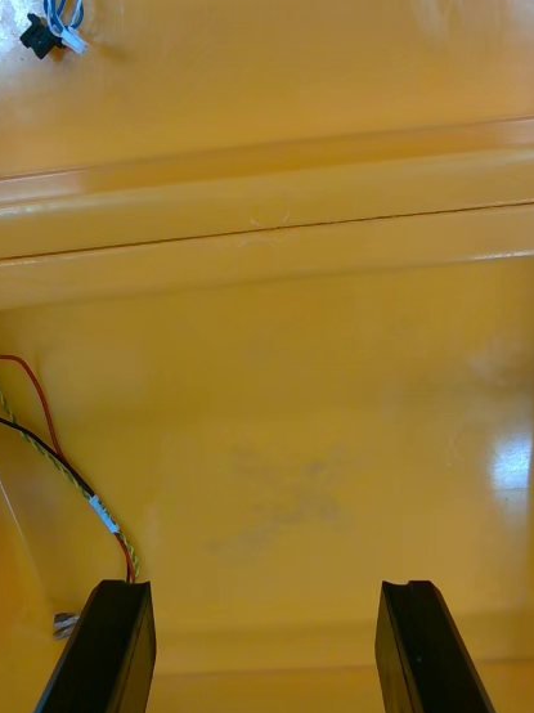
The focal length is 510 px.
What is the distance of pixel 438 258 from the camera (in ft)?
0.471

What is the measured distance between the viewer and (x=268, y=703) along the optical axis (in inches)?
12.17

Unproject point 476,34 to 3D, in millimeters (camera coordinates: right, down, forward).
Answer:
(74, -113, 175)

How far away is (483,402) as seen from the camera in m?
0.237

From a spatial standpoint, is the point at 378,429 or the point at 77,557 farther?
the point at 77,557

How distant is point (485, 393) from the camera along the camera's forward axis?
235 millimetres

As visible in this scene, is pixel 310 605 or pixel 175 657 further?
pixel 175 657

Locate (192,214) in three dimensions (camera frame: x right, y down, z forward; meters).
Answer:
(-0.021, -0.040, 0.141)

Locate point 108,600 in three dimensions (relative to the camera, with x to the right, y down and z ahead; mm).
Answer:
(-31, 48, 101)

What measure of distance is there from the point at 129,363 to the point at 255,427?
0.066 meters

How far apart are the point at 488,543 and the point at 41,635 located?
257mm

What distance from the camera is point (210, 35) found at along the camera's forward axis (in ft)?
0.580

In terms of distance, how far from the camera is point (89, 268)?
148 mm

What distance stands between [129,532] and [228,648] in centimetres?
10.5

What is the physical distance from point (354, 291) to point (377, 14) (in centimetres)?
10.1

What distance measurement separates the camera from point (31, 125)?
191 millimetres

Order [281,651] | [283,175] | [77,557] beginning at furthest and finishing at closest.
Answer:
[281,651]
[77,557]
[283,175]

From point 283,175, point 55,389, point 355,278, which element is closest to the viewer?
point 283,175

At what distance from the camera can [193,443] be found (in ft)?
0.817

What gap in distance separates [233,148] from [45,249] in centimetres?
8.4

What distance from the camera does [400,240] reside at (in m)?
0.142

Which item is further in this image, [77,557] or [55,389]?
[77,557]

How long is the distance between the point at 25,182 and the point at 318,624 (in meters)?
0.279
